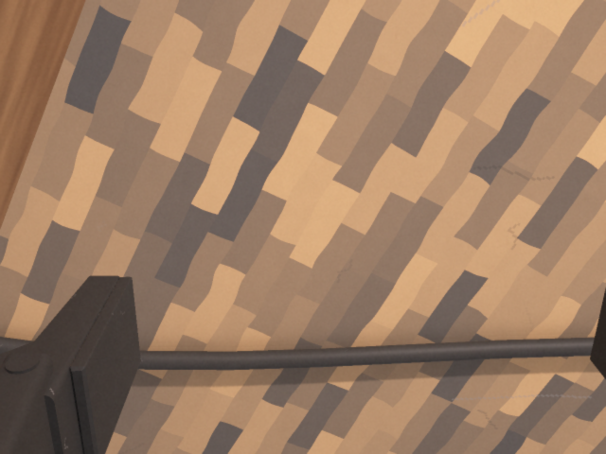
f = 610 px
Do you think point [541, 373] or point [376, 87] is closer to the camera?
point [376, 87]
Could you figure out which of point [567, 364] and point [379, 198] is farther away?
point [567, 364]
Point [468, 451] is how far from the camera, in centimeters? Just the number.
21.4
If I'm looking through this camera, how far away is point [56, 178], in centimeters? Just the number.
16.8
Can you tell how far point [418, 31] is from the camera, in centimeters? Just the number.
15.6
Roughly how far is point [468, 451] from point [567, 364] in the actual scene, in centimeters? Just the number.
4.6
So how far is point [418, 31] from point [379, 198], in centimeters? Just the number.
4.6
